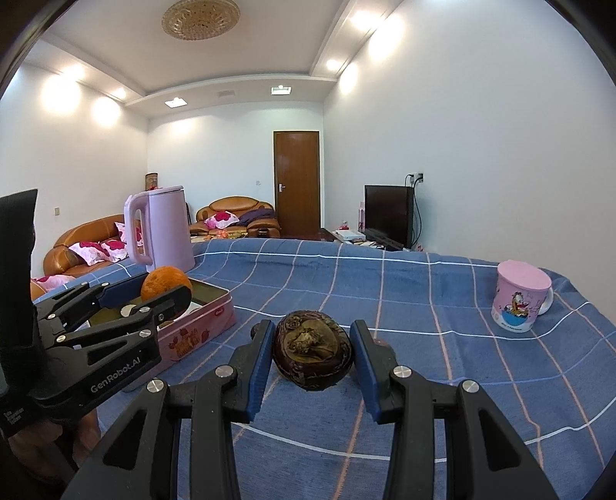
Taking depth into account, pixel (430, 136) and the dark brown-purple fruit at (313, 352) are 1.742 m apart.
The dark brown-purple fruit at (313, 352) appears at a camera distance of 0.099 m.
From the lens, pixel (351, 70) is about 2.355 m away.
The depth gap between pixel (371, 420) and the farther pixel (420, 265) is 0.236 m.
